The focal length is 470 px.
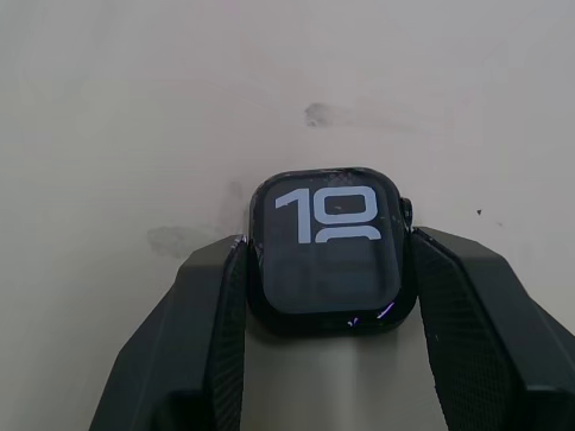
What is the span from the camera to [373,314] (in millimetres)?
92

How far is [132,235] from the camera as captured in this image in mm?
113

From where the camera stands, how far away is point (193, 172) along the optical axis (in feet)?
0.399

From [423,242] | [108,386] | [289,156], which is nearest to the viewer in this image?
[108,386]

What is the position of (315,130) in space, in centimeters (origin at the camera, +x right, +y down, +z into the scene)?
(0.8, -2.3, 12.7)

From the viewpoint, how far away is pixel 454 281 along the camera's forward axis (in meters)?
0.075

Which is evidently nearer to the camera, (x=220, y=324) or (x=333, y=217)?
(x=220, y=324)

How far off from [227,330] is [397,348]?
0.048m

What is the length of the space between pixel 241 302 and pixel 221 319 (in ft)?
0.064

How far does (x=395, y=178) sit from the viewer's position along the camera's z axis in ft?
0.396

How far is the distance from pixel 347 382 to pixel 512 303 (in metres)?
0.043

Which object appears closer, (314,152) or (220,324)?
(220,324)

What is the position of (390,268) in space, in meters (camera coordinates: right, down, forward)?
(0.021, 0.011, 0.096)

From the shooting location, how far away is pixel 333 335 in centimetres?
10.4

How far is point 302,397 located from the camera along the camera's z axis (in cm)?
9.7

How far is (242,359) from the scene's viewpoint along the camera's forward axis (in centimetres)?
8.5

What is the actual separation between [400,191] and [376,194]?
17mm

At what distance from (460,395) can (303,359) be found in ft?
0.122

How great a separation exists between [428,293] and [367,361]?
0.023m

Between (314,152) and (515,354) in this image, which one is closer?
(515,354)

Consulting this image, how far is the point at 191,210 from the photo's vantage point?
11.8 centimetres

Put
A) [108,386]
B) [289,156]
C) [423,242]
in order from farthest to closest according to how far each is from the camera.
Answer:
1. [289,156]
2. [423,242]
3. [108,386]

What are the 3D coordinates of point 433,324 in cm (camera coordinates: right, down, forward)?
(2.7, 2.0, 8.7)
